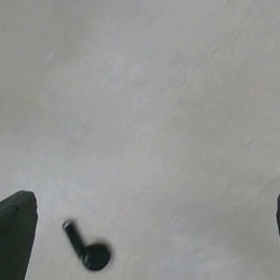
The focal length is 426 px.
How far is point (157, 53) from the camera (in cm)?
21.9
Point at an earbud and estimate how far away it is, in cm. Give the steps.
Position in the image: (90, 251)
Endpoints: (66, 235), (107, 263)
Size in the image = √((107 − 66)² + (263 − 235)²) = 50 px
Real size ≈ 2.8 cm
Depth = focal length × real size ÷ size in the image = 426 × 2.8 ÷ 50 = 23.9 cm
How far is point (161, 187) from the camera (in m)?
0.229
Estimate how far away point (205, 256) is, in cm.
23.2
